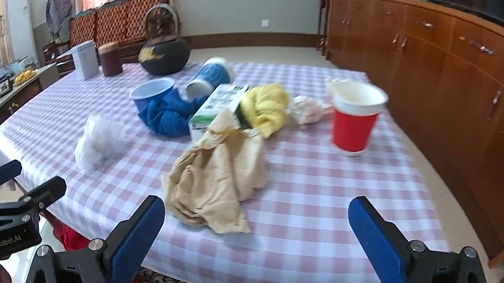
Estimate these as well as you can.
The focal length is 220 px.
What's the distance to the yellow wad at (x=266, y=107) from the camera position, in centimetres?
30
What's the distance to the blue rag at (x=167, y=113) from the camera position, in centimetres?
30
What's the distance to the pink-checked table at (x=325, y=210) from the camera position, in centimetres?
20
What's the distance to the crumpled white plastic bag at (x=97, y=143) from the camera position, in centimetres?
24
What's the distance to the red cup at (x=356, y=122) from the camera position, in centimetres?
24
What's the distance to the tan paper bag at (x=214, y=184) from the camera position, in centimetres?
20
